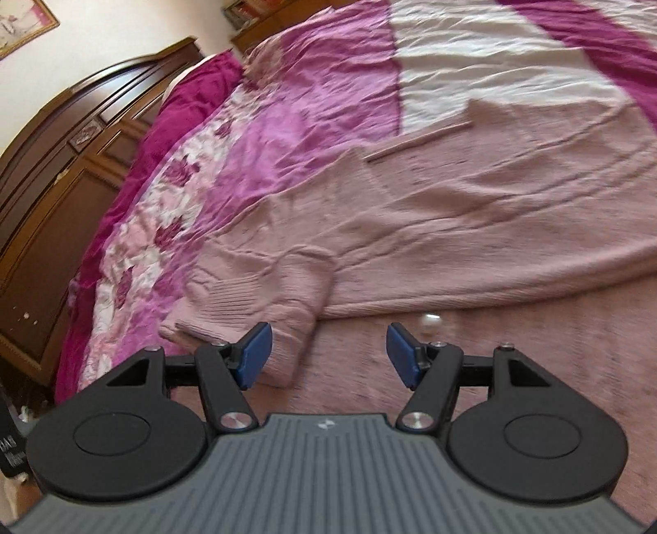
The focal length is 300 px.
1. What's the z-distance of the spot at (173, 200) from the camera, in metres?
0.662 metres
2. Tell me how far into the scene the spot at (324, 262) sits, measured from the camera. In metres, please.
0.233 metres
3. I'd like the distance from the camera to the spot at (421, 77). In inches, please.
15.3 inches
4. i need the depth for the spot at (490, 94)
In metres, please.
0.294 metres
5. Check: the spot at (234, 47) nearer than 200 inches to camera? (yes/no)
Yes
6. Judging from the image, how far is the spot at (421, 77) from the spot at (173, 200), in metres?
0.596 metres
